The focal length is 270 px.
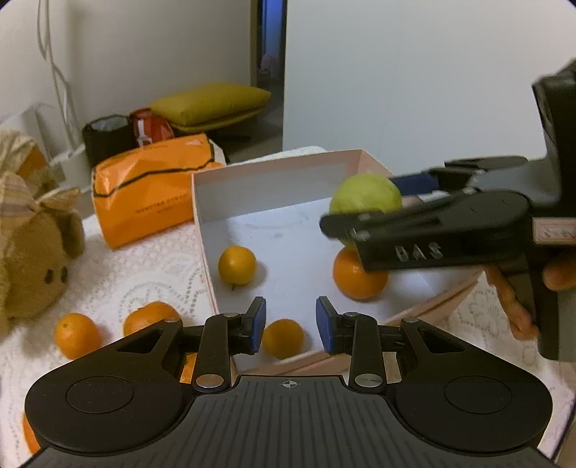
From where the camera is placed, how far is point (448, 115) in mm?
414

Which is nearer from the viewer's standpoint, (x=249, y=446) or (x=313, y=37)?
(x=249, y=446)

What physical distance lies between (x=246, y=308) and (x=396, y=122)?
0.526 meters

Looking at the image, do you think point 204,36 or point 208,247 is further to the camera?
point 204,36

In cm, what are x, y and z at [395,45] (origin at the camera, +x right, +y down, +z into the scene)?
(22.7, -40.8, 42.8)

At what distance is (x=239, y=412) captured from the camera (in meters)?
0.051

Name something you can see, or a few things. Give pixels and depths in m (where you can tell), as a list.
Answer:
- white lace-covered table (143, 273)
- small orange citrus fruit (283, 338): 0.180 m

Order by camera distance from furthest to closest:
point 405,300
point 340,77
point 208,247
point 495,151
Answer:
1. point 340,77
2. point 495,151
3. point 208,247
4. point 405,300

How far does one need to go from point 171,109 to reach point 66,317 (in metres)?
1.299

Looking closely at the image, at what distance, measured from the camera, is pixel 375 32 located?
448 millimetres

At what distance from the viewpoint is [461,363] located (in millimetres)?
59

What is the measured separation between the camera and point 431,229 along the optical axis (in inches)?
4.05

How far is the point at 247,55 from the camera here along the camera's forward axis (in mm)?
1533

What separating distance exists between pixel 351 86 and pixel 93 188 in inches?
24.10

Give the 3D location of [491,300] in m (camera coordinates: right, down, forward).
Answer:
(0.218, 0.067, 0.222)

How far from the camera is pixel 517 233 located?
80mm

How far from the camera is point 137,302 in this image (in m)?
0.213

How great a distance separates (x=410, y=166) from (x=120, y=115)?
151.2 cm
